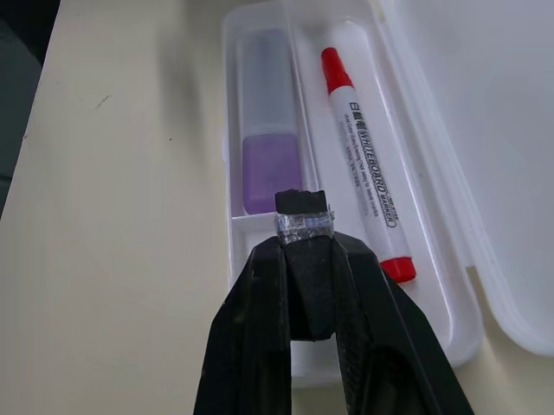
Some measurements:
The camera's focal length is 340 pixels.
point column 382, row 286 depth - 2.8 inches
Euclidean point column 445, row 279–point column 260, row 233 - 3.2 inches
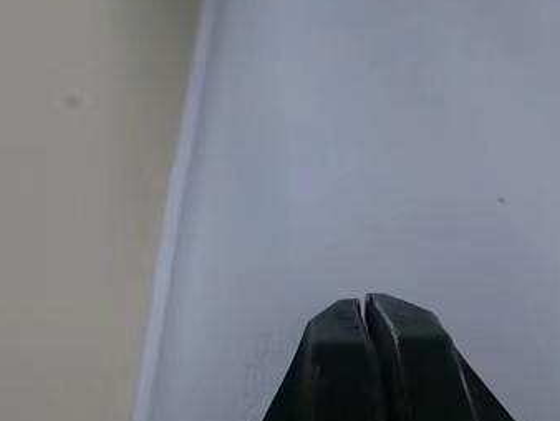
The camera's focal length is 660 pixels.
point column 494, row 418 depth - 2.6 inches
Euclidean point column 325, row 174–point column 494, row 418 - 2.3 inches
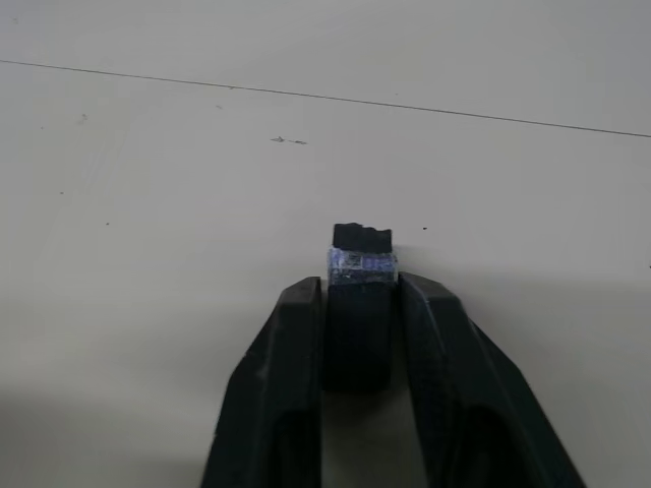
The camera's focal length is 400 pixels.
point column 416, row 292 depth - 3.2 inches
Euclidean point column 420, row 259–point column 126, row 79 - 5.1 inches
